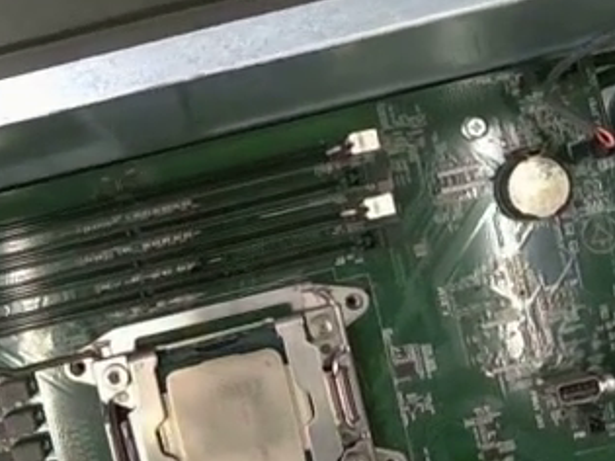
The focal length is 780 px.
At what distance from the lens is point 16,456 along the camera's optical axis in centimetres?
24.1

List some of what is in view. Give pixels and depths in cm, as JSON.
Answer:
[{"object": "cover", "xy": [332, 399], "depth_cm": 25.4}]

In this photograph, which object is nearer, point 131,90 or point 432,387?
point 131,90

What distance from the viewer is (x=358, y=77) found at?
0.223 meters

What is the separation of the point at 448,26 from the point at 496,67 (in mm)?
154

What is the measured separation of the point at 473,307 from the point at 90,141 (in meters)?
0.136

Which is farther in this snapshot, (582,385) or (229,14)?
(582,385)

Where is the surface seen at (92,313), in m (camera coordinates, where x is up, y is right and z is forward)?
(-0.027, -0.071, 0.250)

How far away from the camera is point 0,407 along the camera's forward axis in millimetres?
245

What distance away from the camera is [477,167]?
26.6 centimetres

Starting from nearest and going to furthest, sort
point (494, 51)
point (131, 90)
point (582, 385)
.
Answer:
point (131, 90) < point (494, 51) < point (582, 385)

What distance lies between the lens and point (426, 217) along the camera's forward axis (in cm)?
26.3

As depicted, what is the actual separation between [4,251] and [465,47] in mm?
155

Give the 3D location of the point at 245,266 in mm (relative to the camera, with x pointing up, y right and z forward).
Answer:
(-12, -21, 255)

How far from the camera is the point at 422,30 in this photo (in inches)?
4.58

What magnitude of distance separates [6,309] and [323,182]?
0.112 metres

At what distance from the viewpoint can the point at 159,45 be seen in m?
0.106

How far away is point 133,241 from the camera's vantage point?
0.250 metres
